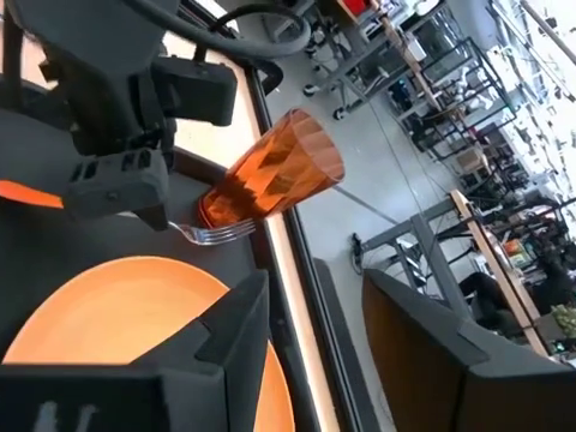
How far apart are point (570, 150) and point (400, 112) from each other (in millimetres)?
2119

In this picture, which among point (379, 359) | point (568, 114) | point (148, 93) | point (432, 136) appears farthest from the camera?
point (432, 136)

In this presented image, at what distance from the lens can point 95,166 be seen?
0.716 feet

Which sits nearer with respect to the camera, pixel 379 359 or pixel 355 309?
pixel 379 359

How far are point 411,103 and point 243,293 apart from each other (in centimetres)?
586.0

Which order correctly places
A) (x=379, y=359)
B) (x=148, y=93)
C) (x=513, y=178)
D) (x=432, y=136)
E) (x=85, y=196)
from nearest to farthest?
(x=379, y=359), (x=85, y=196), (x=148, y=93), (x=513, y=178), (x=432, y=136)

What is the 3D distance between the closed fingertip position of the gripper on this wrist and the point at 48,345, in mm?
217

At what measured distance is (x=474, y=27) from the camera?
4615 millimetres

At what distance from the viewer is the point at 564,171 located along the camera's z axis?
432.5 cm

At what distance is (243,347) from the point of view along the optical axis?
6.8 cm

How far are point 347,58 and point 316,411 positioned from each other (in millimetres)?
4589

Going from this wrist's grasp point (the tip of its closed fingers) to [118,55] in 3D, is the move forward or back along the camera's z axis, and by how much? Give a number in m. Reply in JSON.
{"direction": "forward", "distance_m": 0.062}

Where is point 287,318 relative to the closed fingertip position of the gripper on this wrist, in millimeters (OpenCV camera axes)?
(-9, 101, 347)

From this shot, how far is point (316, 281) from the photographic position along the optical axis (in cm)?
55.6

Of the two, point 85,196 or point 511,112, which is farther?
point 511,112

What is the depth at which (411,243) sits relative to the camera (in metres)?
3.00

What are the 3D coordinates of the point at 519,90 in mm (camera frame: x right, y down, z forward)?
(2835, -1542, 4835)

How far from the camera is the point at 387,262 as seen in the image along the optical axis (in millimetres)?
3139

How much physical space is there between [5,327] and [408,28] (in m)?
4.62

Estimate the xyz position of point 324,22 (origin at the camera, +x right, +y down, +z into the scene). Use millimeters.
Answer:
(431, -2306, 4647)

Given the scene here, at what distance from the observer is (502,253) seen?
245.7cm

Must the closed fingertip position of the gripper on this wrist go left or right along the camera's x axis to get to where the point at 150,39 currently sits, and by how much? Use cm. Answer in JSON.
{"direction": "left", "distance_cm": 7.0}

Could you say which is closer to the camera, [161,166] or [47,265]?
[161,166]

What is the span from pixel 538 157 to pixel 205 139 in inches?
203.22

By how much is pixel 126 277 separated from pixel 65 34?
19.4 centimetres

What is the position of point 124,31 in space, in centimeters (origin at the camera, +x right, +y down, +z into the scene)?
(-7.1, -8.0, 16.6)

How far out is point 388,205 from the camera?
4369 mm
